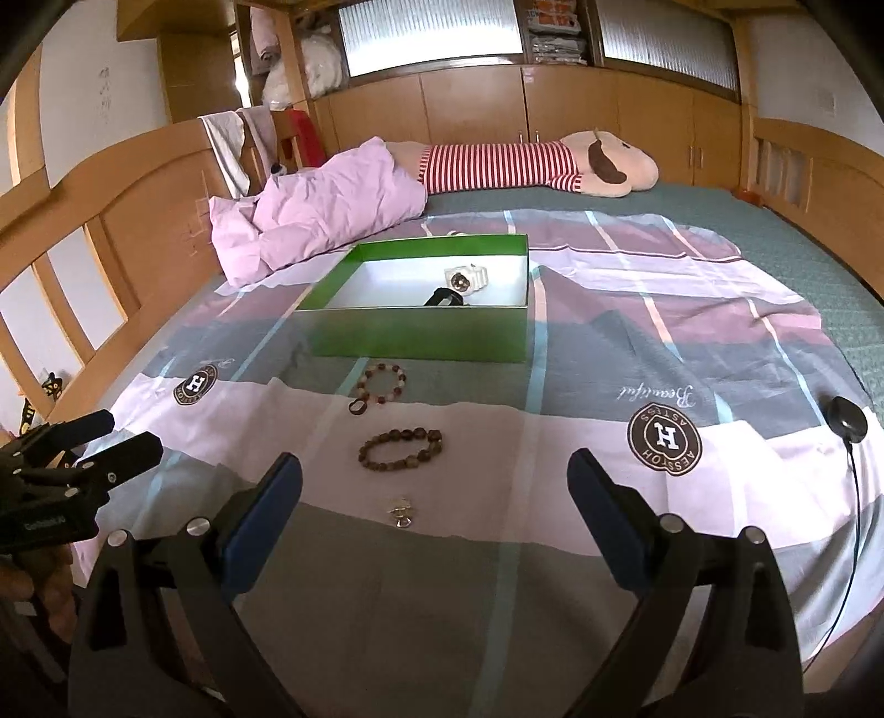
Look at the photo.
(1) Do you know how wide the box is? Round it.
Solution: 12 in
(2) Please tell me the depth of the box as seen from the camera. Round it.
Solution: 13 in
